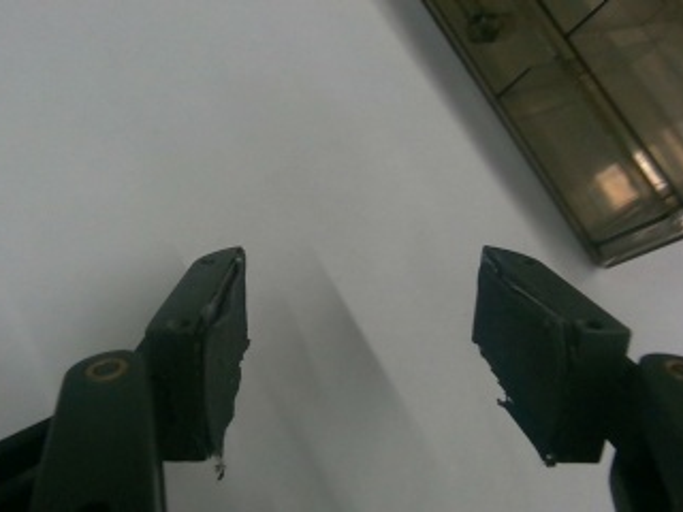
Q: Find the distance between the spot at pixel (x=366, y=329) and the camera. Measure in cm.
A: ~13.6 cm
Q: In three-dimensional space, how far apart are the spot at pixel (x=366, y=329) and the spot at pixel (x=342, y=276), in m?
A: ~0.017 m
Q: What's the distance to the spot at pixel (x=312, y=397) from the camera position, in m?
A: ~0.122 m
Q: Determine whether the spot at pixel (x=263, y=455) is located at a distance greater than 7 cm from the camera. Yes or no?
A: Yes
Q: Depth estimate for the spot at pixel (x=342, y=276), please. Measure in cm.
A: ~13.9 cm
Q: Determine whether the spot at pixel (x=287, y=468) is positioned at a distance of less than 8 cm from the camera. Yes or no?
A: No
